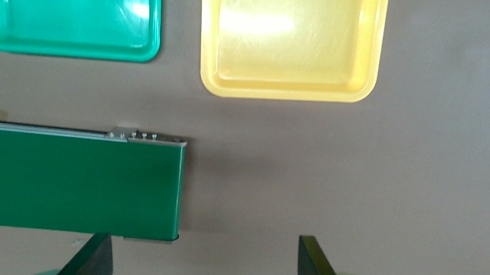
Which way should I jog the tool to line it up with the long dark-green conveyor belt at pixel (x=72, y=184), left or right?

left

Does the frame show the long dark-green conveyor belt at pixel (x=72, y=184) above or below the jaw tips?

Above

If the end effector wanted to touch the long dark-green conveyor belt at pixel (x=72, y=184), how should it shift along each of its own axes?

Left by 213 mm / down by 56 mm / forward by 290 mm

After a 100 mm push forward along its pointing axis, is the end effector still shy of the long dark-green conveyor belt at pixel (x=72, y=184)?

Yes

